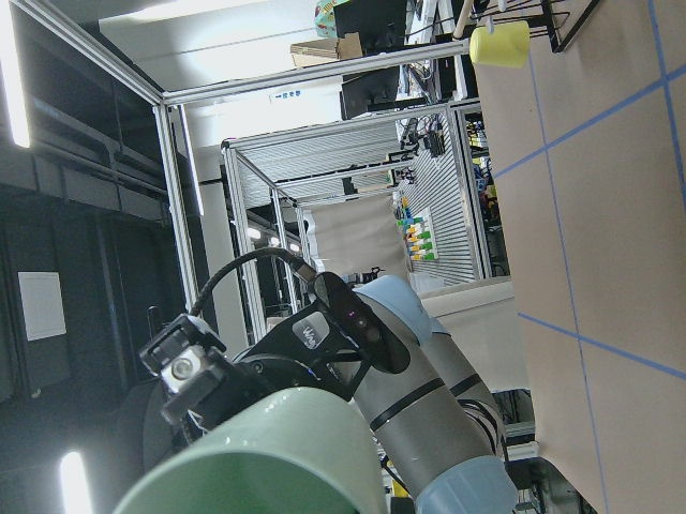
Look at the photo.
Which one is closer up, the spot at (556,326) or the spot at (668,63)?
The spot at (668,63).
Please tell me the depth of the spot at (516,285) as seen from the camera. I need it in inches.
Approx. 55.2 in.
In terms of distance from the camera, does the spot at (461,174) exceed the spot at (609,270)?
Yes.
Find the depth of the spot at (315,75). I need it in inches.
Approx. 58.0 in.
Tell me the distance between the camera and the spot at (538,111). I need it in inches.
Approx. 40.6 in.
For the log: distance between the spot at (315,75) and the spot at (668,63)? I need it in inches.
Approx. 40.6 in.
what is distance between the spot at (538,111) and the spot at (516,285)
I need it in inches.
Approx. 21.3 in.
